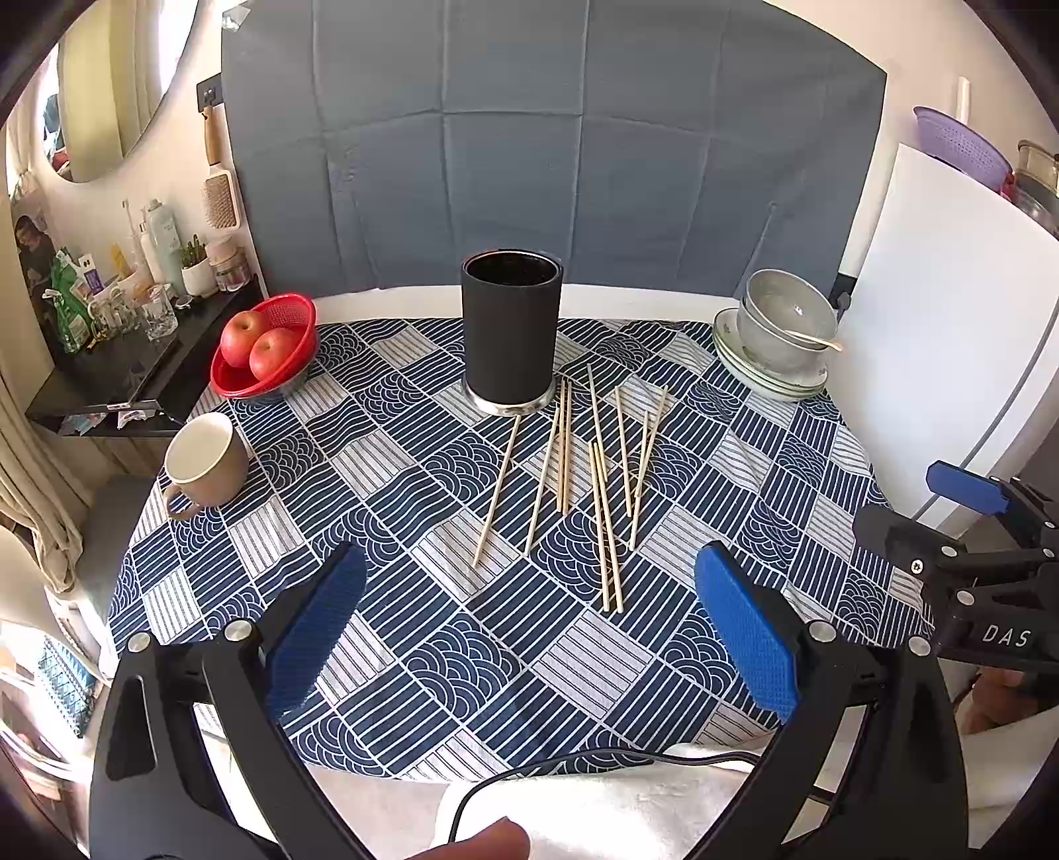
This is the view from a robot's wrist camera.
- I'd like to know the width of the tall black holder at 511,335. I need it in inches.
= 4
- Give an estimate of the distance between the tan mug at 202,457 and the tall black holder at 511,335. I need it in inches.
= 15
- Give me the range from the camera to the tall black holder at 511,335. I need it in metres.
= 0.41
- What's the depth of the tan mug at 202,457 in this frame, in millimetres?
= 355
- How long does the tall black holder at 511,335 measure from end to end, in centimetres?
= 20
